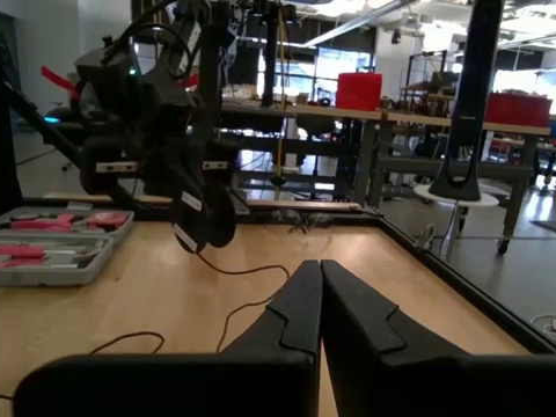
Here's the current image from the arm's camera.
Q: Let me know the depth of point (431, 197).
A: 1742 mm
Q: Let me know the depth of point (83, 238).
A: 564 mm
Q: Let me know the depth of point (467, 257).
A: 2814 mm
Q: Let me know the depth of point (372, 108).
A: 2182 mm
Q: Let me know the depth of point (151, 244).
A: 615 mm
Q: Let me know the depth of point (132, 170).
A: 408 mm
